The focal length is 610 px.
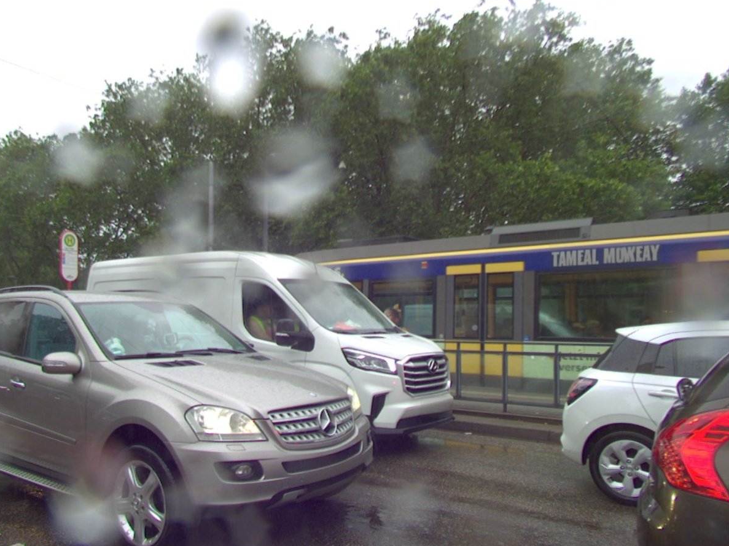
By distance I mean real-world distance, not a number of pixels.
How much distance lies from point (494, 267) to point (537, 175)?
20690 millimetres

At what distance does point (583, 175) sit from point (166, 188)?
27.9 meters

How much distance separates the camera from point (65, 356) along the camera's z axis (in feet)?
13.2

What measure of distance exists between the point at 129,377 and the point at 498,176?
3239 cm

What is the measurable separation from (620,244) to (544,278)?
289 centimetres

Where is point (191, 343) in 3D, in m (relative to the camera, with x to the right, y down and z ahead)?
(-1.54, 0.61, 5.27)

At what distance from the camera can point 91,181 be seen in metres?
43.6

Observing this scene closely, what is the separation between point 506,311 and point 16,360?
930cm

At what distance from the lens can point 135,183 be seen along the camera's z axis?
4521cm

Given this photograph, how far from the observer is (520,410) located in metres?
9.11

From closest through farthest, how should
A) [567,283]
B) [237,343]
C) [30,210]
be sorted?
[237,343], [567,283], [30,210]

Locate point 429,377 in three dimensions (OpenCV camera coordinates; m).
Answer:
(0.70, 1.13, 6.87)

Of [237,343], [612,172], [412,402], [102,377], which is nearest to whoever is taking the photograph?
[102,377]

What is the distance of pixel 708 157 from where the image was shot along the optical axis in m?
46.7

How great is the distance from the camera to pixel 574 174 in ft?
109

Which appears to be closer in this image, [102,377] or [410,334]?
[102,377]

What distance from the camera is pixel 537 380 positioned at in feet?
38.2

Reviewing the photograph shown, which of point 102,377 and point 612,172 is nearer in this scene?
point 102,377

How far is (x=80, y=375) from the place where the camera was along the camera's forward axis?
158 inches

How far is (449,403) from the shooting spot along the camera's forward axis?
23.7 feet

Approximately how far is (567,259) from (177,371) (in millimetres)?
9134

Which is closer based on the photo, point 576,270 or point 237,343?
point 237,343

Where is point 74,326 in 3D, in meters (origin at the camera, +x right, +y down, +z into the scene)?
(-2.15, 0.38, 4.28)
